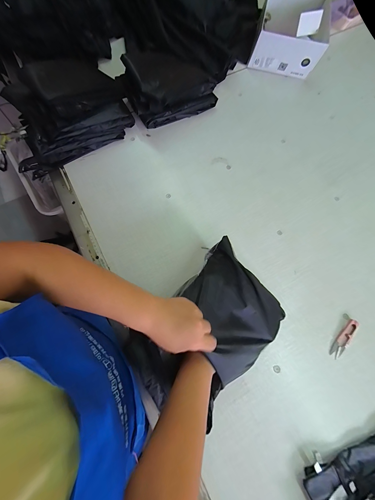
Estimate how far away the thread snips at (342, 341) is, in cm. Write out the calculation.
Edge pixels: (356, 320), (332, 354)
Physical size ≈ 9.7 cm
Apparent size = √((356 − 332)² + (354 − 320)²) = 42 px
Focal length ≈ 210 px
Distance from the camera = focal length × physical size ÷ apparent size = 210 × 9.7 ÷ 42 = 48.5 cm
